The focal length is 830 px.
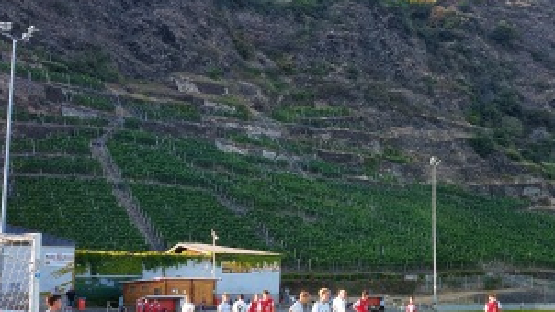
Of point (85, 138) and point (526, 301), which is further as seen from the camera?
point (85, 138)

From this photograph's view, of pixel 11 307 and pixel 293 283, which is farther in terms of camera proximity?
pixel 293 283

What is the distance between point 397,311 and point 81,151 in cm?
3392

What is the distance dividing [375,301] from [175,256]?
14.3 meters

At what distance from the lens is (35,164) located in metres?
73.4

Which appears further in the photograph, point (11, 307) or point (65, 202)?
point (65, 202)

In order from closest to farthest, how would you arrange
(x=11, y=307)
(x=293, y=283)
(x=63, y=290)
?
1. (x=11, y=307)
2. (x=63, y=290)
3. (x=293, y=283)

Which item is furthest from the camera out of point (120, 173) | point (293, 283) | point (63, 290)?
point (120, 173)

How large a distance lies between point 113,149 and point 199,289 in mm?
29889

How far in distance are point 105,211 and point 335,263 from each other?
19.1 m

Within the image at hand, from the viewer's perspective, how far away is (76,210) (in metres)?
67.3

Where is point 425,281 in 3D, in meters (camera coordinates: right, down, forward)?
(12.34, 10.52, 68.04)

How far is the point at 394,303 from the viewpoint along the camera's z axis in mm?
62455

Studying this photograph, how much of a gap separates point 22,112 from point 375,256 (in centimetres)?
3638

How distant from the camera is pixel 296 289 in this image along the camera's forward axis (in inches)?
2515

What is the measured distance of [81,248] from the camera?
62.7 m

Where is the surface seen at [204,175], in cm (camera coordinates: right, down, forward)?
(-685, 190, 8092)

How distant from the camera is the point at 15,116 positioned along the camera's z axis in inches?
3177

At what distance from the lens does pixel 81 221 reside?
66.1 m

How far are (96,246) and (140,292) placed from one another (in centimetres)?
1144

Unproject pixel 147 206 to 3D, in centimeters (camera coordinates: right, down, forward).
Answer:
(-1082, 432, 7168)

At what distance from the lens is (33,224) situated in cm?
6401

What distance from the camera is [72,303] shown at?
53.0 meters
